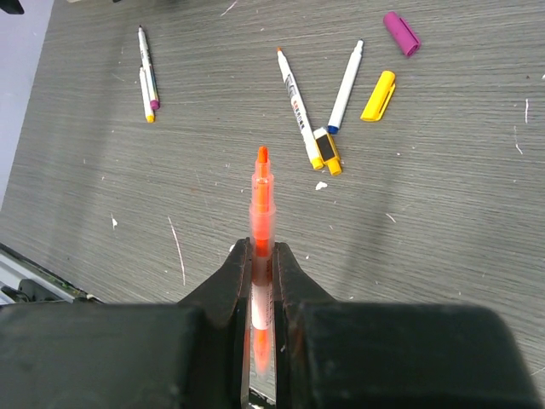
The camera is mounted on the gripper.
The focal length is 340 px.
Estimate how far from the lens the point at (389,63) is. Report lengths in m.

0.276 metres

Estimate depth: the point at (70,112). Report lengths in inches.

20.3 inches

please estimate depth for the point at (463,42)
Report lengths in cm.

25.0 centimetres

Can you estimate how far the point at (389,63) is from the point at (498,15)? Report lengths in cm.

7.8 centimetres

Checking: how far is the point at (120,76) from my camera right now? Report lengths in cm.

46.2 centimetres

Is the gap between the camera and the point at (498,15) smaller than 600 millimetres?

yes

